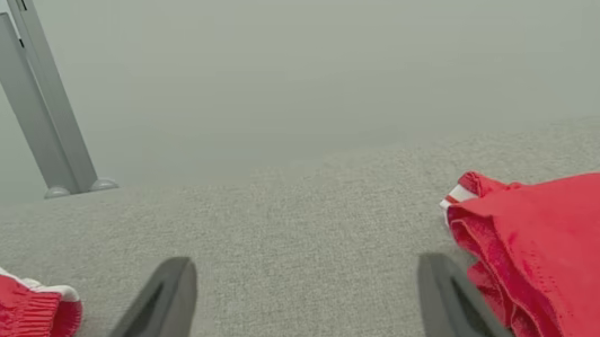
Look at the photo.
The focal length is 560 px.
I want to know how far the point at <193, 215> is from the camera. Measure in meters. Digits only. 0.38
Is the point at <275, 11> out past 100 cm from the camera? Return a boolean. False
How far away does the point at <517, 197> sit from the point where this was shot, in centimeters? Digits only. 28
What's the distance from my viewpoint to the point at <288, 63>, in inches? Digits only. 28
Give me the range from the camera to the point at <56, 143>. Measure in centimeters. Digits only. 73
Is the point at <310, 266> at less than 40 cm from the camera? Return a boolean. True
